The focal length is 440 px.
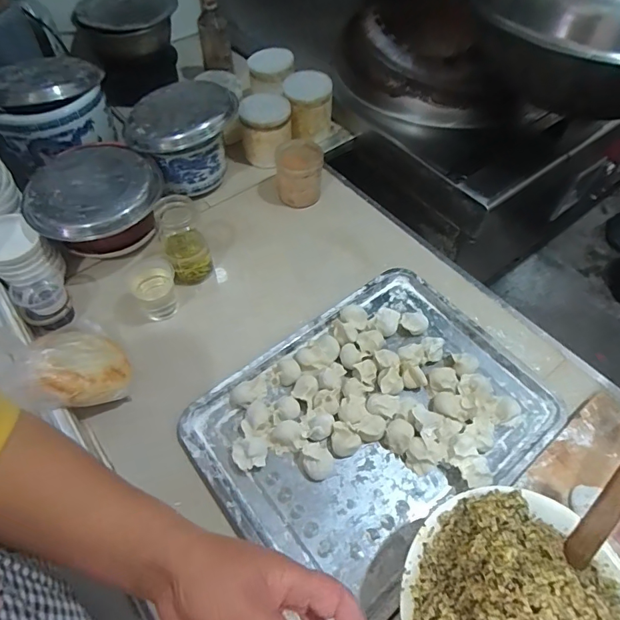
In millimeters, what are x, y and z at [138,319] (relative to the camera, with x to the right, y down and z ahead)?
(-263, 14, 669)

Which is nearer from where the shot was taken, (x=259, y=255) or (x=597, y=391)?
(x=597, y=391)

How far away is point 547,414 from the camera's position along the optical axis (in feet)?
1.949

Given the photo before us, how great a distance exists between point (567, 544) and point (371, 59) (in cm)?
99.1

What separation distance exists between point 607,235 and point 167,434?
1978mm

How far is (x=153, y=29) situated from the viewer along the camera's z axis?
2.875 ft

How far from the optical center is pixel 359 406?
58.1 cm

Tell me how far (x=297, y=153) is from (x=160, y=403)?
48.9 centimetres

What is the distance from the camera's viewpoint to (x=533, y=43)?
27.63 inches

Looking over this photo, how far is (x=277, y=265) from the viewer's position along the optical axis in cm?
75.4

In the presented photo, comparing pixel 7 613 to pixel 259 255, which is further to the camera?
pixel 259 255

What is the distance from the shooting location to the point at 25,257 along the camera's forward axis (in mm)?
626

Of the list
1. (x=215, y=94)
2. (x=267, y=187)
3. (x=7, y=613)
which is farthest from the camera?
(x=267, y=187)

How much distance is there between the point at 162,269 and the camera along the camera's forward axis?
65.3 centimetres

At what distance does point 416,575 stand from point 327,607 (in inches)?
6.78

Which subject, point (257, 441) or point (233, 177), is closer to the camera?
point (257, 441)

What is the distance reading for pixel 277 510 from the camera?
0.520 meters

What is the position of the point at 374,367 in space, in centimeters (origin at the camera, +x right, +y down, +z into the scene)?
(9.0, 8.0, 61.2)

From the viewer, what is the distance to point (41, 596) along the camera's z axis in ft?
1.020

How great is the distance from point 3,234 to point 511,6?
36.49 inches

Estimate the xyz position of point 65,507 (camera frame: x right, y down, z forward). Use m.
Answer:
(-0.165, 0.134, 0.296)

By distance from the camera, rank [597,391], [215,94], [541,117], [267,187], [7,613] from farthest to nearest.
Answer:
[541,117] → [267,187] → [215,94] → [597,391] → [7,613]

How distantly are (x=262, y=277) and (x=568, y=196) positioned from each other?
34.95 inches
